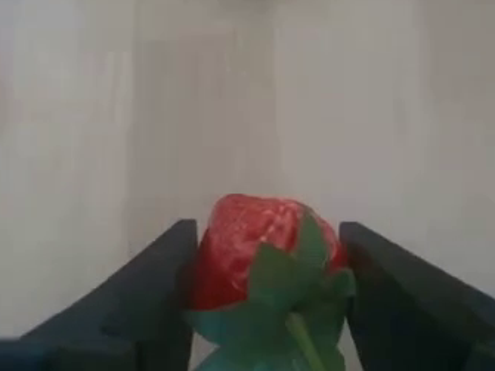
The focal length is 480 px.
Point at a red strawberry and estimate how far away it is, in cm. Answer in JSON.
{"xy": [263, 253], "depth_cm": 8.4}
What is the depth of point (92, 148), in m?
0.154
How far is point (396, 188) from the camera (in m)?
0.134
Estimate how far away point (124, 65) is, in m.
0.161
